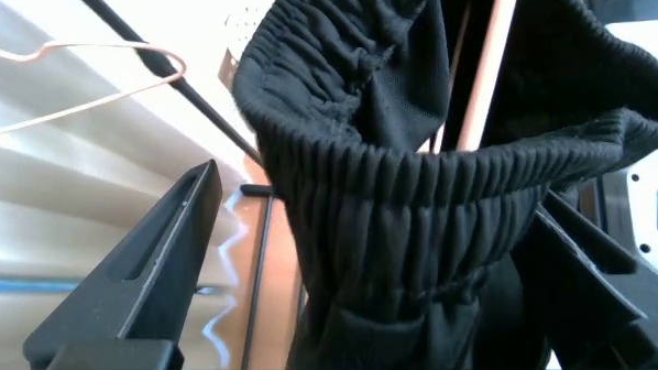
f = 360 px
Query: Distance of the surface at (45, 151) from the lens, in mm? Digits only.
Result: 573
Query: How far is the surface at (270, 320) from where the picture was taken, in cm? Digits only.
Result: 121.4
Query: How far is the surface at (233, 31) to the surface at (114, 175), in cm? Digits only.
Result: 75.1
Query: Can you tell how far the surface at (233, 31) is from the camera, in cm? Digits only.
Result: 125.5
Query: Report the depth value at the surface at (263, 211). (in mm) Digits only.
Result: 1333
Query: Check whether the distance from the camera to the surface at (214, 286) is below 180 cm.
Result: Yes
